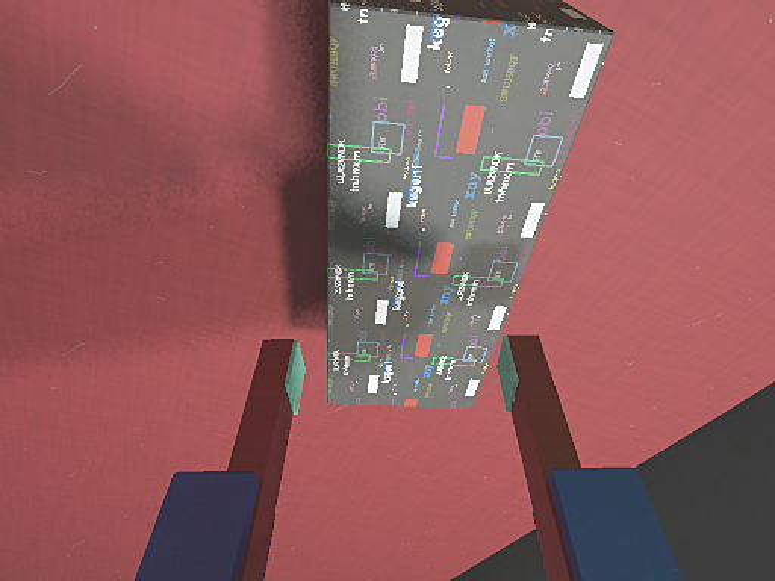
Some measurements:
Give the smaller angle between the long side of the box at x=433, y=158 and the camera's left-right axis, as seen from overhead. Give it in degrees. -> 85
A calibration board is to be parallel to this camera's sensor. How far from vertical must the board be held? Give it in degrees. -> 48
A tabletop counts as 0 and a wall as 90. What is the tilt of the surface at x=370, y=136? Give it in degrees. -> 0
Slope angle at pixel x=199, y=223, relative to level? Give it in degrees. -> 0
